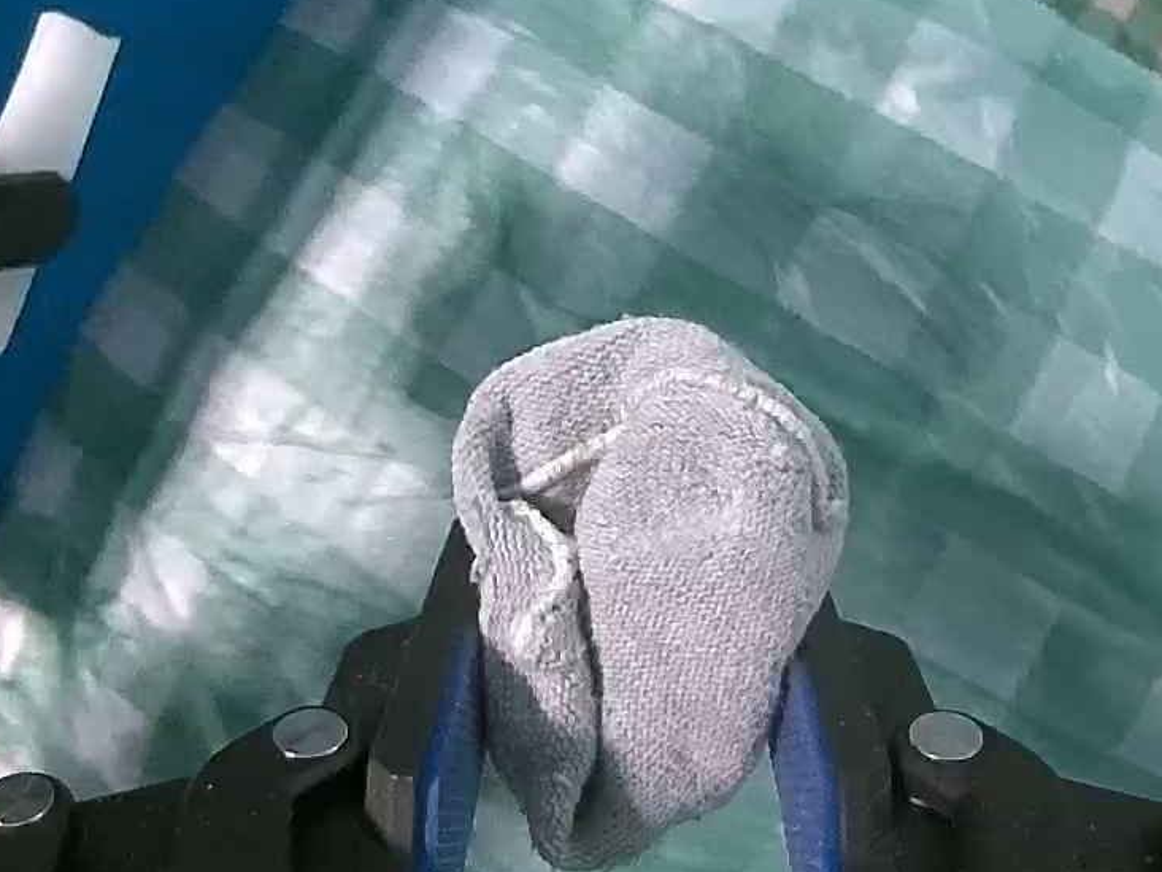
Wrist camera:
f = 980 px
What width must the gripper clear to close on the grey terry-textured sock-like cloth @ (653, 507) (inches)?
approx. 1.5 inches
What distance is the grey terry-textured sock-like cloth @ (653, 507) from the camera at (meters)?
approx. 0.099 meters
